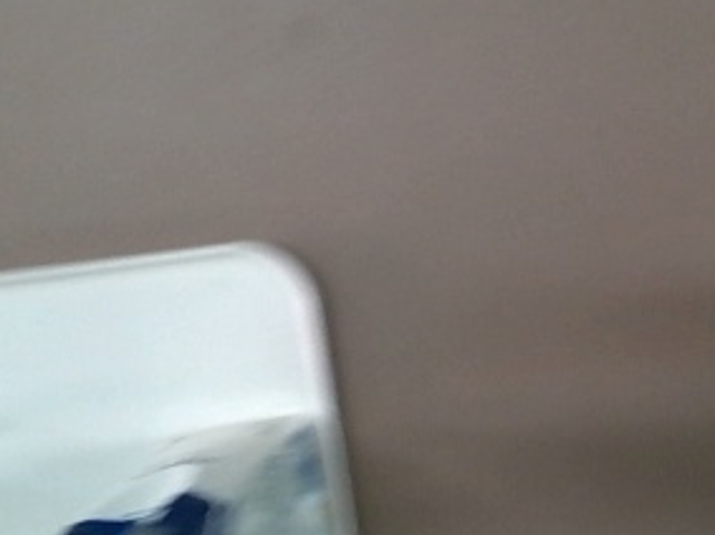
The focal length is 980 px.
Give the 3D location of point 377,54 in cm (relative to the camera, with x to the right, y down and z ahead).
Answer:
(1.0, -9.7, 44.7)

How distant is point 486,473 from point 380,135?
169 millimetres

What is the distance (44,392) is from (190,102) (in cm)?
16.3

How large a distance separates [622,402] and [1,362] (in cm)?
30.5

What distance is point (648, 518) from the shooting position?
45.5 cm

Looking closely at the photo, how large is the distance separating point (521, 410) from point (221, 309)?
0.497 ft

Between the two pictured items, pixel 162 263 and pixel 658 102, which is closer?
pixel 658 102

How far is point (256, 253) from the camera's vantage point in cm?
47.0

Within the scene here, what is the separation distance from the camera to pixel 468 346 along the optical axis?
18.11 inches

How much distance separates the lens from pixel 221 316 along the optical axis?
480 millimetres

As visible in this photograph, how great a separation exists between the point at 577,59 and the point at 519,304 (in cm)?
11.5

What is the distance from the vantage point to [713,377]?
439 millimetres

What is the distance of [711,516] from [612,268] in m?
0.130

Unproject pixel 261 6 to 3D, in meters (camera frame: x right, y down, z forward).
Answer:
(-0.042, -0.119, 0.454)

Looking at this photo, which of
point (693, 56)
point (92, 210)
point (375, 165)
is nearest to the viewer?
point (693, 56)

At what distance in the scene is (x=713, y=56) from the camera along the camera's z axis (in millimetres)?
418

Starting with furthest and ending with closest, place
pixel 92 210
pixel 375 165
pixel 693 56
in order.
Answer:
1. pixel 92 210
2. pixel 375 165
3. pixel 693 56

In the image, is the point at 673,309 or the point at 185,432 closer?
the point at 673,309

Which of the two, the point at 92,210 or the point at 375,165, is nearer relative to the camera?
the point at 375,165

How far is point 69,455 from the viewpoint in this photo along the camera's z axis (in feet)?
1.669

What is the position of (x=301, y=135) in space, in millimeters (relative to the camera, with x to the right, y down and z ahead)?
(-24, -61, 460)

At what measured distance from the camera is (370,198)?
0.458 metres

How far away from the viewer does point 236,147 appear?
0.467 metres
